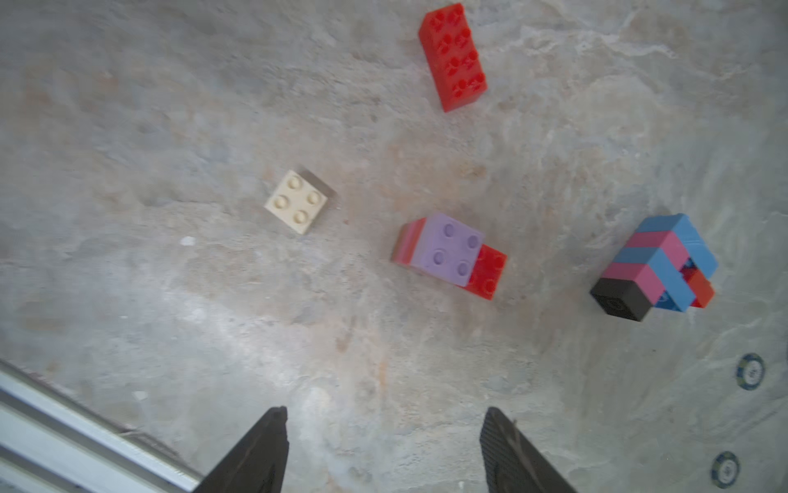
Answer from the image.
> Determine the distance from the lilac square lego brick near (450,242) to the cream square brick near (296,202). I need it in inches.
~4.4 in
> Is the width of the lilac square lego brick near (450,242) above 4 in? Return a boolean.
false
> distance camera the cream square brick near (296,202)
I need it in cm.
~19.8 cm
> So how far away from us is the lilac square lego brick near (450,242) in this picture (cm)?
~16.1 cm
